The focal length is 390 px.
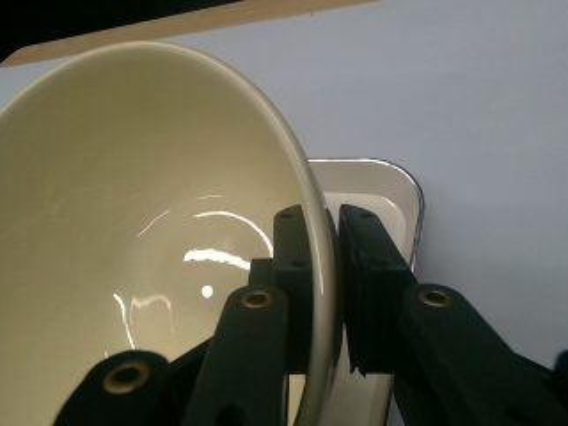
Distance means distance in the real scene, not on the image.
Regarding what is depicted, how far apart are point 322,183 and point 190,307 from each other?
90 millimetres

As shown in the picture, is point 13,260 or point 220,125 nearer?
point 220,125

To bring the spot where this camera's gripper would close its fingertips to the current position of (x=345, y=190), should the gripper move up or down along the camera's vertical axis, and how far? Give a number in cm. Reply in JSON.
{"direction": "up", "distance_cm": 2.0}

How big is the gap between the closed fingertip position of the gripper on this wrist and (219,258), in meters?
0.071

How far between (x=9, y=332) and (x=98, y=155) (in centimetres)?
8.3

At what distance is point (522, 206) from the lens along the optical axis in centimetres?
16.4

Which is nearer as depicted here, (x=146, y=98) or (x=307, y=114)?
(x=146, y=98)

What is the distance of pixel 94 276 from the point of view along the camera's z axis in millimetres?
179

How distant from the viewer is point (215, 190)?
0.174m

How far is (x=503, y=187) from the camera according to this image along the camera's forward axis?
17.3 cm

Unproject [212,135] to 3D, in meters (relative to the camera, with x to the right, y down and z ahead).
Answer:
(-0.028, -0.031, 0.153)

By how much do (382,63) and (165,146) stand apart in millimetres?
167

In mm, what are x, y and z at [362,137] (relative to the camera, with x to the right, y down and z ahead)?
(46, -44, 223)

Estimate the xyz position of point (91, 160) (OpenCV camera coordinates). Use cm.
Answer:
(-8.5, -2.3, 17.0)

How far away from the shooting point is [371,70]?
259 mm

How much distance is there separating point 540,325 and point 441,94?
0.459ft

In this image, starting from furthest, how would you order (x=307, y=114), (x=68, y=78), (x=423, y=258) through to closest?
(x=307, y=114) → (x=423, y=258) → (x=68, y=78)

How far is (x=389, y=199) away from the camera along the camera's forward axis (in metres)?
0.186

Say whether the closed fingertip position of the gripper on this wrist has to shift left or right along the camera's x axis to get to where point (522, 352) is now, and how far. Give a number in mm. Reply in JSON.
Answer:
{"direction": "right", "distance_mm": 73}

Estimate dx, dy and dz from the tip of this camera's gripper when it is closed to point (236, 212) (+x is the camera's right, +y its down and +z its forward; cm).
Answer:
(-3.1, -0.9, 5.9)

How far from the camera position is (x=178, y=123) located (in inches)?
6.14

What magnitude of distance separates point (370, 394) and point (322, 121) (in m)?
0.162

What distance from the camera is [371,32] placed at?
287mm

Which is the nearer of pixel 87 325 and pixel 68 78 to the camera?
pixel 68 78

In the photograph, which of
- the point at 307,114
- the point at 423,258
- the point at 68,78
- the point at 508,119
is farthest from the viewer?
the point at 307,114

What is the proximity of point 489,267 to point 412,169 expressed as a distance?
6.4 cm

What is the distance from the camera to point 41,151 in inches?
6.39
